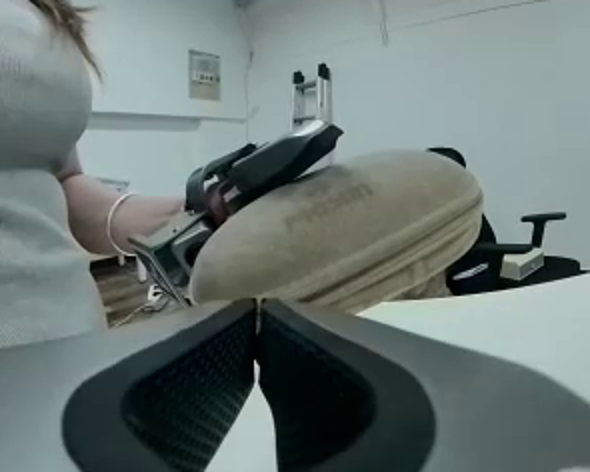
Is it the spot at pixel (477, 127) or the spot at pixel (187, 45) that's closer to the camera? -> The spot at pixel (477, 127)
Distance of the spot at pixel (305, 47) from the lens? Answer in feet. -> 8.4 feet
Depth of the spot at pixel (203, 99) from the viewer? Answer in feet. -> 8.9 feet
